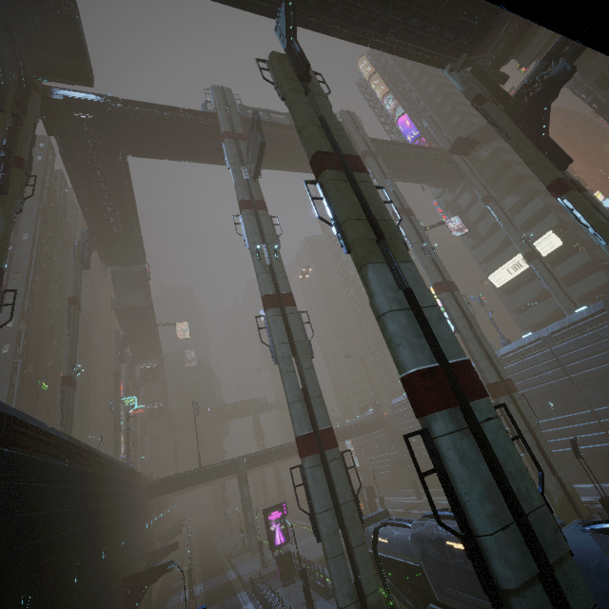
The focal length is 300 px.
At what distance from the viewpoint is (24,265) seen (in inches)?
1405

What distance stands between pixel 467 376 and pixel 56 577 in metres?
18.5

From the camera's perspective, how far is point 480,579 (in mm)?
6215

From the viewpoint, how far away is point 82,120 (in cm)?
2725

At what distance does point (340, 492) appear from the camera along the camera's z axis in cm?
1559

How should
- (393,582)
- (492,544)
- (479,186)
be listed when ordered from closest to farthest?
(492,544) < (393,582) < (479,186)

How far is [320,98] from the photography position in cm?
1442

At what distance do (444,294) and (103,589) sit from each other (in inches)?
1224

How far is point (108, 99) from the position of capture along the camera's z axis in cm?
2758

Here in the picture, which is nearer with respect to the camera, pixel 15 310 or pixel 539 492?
pixel 539 492

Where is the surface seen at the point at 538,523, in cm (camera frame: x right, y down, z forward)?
(523, 491, 682)

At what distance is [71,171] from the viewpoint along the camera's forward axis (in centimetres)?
3194

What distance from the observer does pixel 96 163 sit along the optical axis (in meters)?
30.9

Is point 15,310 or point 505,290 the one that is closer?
point 15,310

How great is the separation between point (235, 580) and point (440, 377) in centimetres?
3829

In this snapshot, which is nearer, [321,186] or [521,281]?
[321,186]

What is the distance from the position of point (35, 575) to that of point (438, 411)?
1576 cm

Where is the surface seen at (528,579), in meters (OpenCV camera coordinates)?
(4.56, 5.60, 6.19)

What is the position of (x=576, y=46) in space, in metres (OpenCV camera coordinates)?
(15.49, -14.73, 17.36)

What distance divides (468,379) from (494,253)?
47.5 metres

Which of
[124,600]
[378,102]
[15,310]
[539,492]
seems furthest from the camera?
[378,102]

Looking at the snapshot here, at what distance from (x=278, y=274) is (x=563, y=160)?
19024mm

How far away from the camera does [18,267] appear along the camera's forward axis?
3538 centimetres
